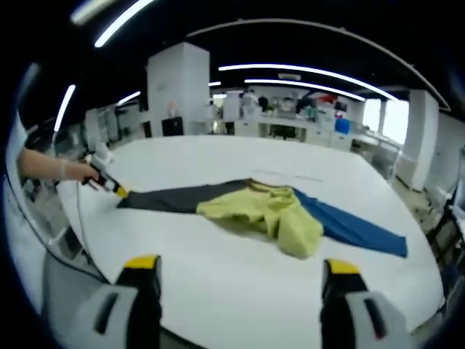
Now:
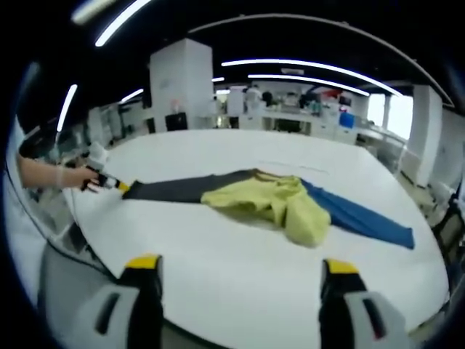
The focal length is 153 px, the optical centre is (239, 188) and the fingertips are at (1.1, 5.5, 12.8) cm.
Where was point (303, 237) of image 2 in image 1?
[295, 249]
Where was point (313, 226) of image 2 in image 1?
[305, 238]
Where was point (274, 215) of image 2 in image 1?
[267, 227]
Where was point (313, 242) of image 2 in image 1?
[305, 254]
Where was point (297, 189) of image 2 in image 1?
[290, 200]
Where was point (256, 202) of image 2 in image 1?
[249, 214]
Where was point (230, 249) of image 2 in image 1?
[224, 260]
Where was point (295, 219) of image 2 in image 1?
[287, 231]
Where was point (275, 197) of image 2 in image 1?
[268, 209]
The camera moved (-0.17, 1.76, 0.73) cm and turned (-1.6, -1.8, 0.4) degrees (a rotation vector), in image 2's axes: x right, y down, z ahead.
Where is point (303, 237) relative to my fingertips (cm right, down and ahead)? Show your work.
In image 1: (295, 249)
Lens distortion: small
With the camera's turn undone = (295, 249) rotated by (1.6, 1.8, -0.4) degrees = (300, 244)
Parallax in y = 244 - 237 = 7 px, too small to triangulate
Depth by eye ≈ 25.6 cm
Right of the camera ≈ 12.0 cm
Down from the camera ≈ 9.2 cm
Offset = (right, down, depth) - fingertips = (12.0, 9.2, 25.6) - (1.1, 5.5, 12.8) = (10.9, 3.7, 12.8) cm
Between the fingers? no
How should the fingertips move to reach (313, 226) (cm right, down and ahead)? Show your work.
In image 1: (305, 238)
Lens distortion: small
With the camera's turn undone = (305, 238) rotated by (1.6, 1.8, -0.4) degrees = (311, 234)
Parallax in y = 234 - 226 = 8 px, too small to triangulate
Depth by eye ≈ 26.6 cm
Right of the camera ≈ 14.5 cm
Down from the camera ≈ 7.5 cm
Offset = (right, down, depth) - fingertips = (14.5, 7.5, 26.6) - (1.1, 5.5, 12.8) = (13.4, 2.0, 13.8) cm
Between the fingers? no
